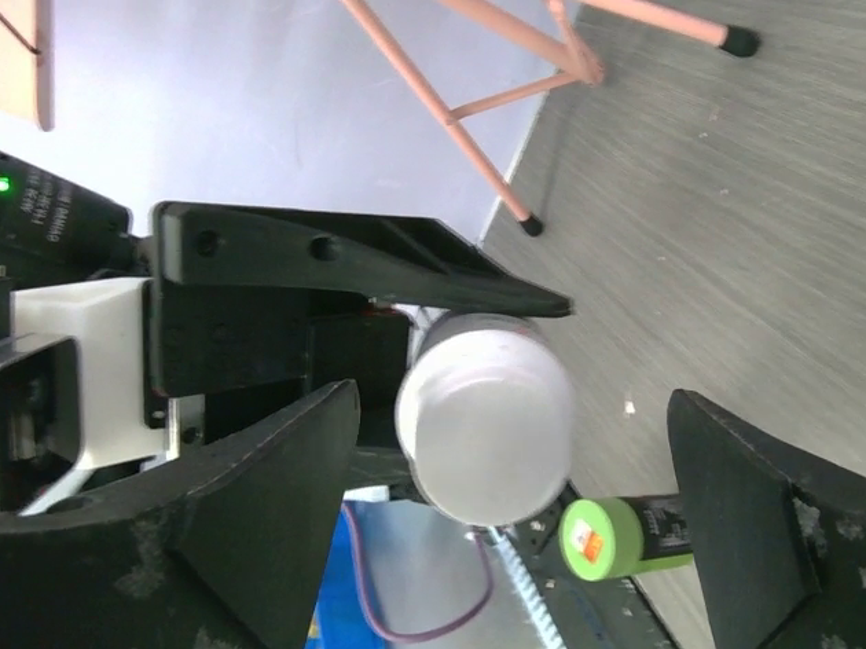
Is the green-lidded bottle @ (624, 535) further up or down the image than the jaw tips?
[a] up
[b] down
b
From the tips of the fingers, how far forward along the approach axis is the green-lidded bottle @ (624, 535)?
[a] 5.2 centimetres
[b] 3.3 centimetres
a
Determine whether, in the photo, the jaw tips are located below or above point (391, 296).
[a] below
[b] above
a
